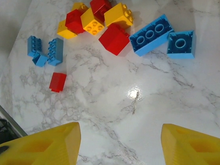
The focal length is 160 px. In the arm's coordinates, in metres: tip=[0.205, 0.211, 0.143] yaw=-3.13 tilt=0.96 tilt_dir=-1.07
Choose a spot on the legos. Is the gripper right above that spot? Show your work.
Legos: pixel (112, 26)
Where the gripper would land: (180, 132)
Offset right in the picture ≈ -0.080 m
Offset up in the picture ≈ 0.168 m
Picture right, in the arm's axes = (cos(yaw), sin(yaw)) = (cos(-3.13), sin(-3.13)) = (-1.000, -0.012)
Picture up, in the arm's axes = (-sin(yaw), cos(yaw)) = (0.012, -1.000)
Move = offset right * picture right + offset up * picture up = -0.080 * (-1.000, -0.012) + 0.168 * (0.012, -1.000) = (0.082, -0.167) m
New position = tip + move = (0.205, 0.211) + (0.082, -0.167) = (0.287, 0.044) m
Distance to move = sqrt(0.082^2 + (-0.167)^2) = 0.186 m
Lined up (within 0.02 m)? 0.186 >= 0.02, so no
